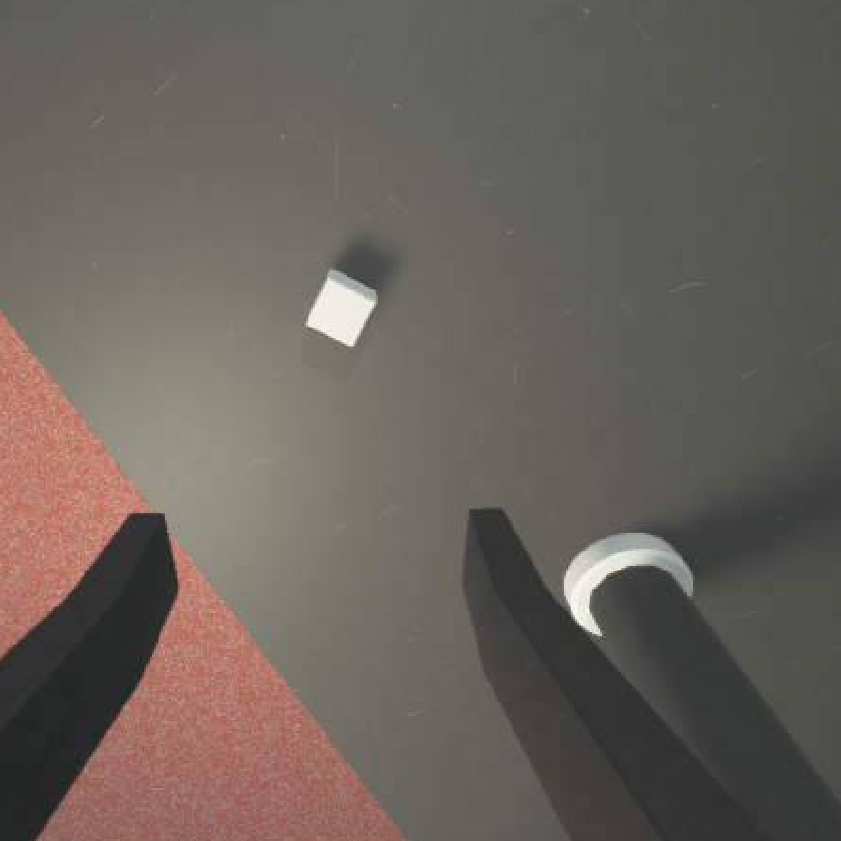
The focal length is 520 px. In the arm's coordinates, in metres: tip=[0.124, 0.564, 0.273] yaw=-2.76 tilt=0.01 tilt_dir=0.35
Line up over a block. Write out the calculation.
Block: pixel (342, 308)
Going straight down, the gripper lands at: (343, 328)
Error right in the image ≈ -0.001 m
Error up in the image ≈ 0.012 m
Image right, in the arm's axes = (cos(yaw), sin(yaw)) = (cos(-2.76), sin(-2.76)) = (-0.928, -0.372)
Image up, in the arm's axes = (-sin(yaw), cos(yaw)) = (0.372, -0.928)
Move = error right × image right + error up × image up = -0.001 × (-0.928, -0.372) + 0.012 × (0.372, -0.928) = (0.005, -0.011) m
Target = tip + move = (0.124, 0.564) + (0.005, -0.011) = (0.129, 0.553) m
Distance to move = √(0.005² + (-0.011)²) = 0.012 m
Lined up before moving (within 0.02 m)? 0.012 < 0.02, so yes
